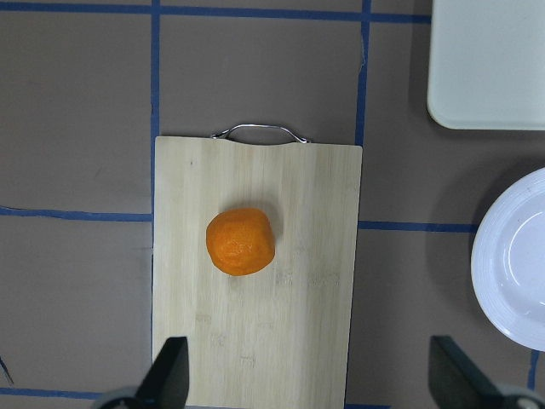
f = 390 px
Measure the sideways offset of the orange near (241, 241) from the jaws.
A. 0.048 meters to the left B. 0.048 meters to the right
A.
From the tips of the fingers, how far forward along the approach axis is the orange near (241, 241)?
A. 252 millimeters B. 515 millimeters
A.
